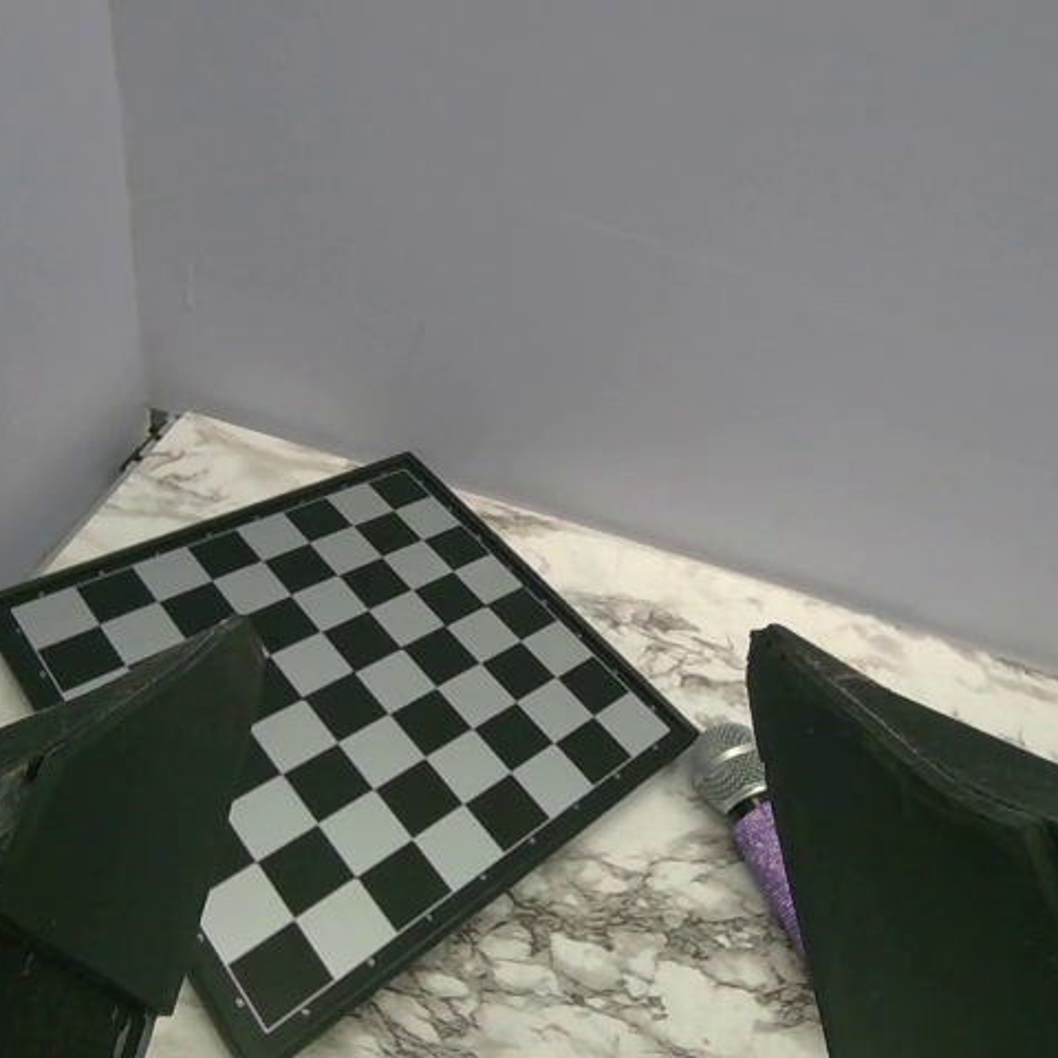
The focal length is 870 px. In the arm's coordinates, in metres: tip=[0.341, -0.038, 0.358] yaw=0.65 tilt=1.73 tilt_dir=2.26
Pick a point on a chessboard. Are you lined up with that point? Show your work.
Chessboard: at (450, 726)
Going straight down, the gripper lands: below the picture
Offset right in the picture ≈ 0.030 m
Offset up in the picture ≈ 0.217 m
Picture right, in the arm's axes = (cos(yaw), sin(yaw)) = (cos(0.65), sin(0.65)) = (0.796, 0.605)
Picture up, in the arm's axes = (-sin(yaw), cos(yaw)) = (-0.605, 0.796)
Move = offset right × picture right + offset up × picture up = 0.030 × (0.796, 0.605) + 0.217 × (-0.605, 0.796) = (-0.107, 0.191) m
Goal = tip + move = (0.341, -0.038) + (-0.107, 0.191) = (0.234, 0.153) m
Length of the move = √((-0.107)² + 0.191²) = 0.219 m
Lined up (within 0.02 m)? 0.219 ≥ 0.02, so no
